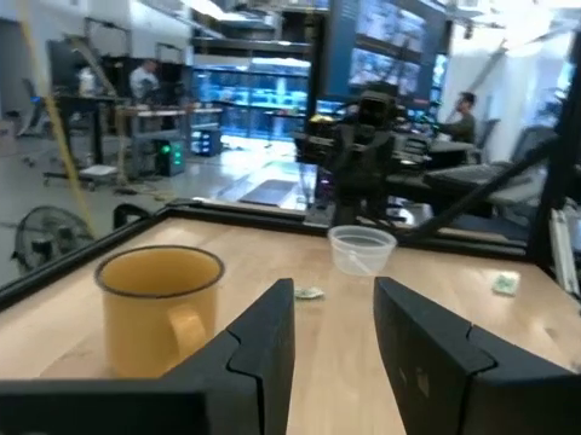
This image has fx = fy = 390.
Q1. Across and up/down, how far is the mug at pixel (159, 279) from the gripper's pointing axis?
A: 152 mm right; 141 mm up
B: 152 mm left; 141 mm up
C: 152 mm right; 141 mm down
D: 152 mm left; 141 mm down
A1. D

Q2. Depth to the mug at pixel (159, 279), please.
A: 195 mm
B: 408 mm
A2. B

